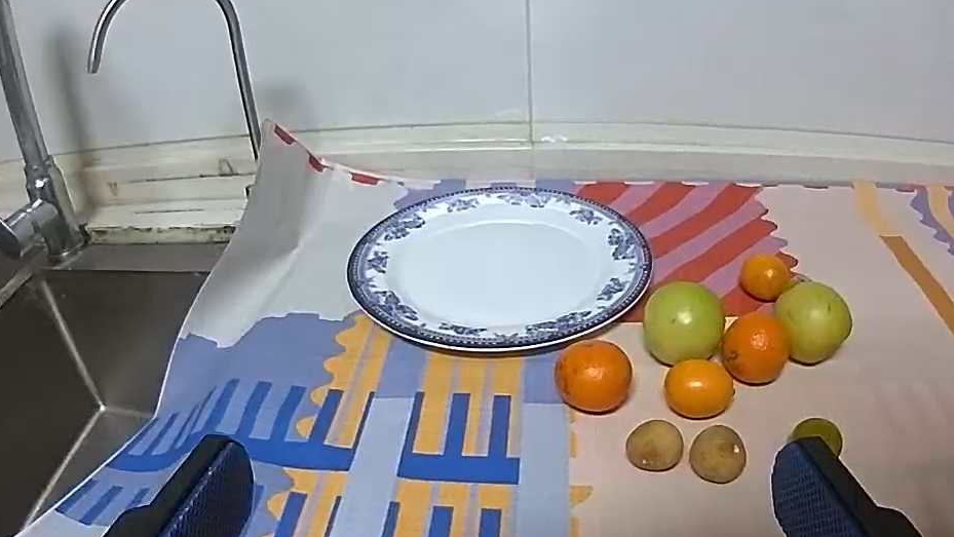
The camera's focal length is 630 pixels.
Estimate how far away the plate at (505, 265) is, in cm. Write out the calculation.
Real size ~ 21.6 cm
Edge pixels: (348, 269), (650, 269)
Apparent size = 650 - 348 = 302 px
Depth = focal length * real size / apparent size = 630 * 21.6 / 302 = 45.1 cm
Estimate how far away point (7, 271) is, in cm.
52.0
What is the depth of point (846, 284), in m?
0.434
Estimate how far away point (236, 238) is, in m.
0.452
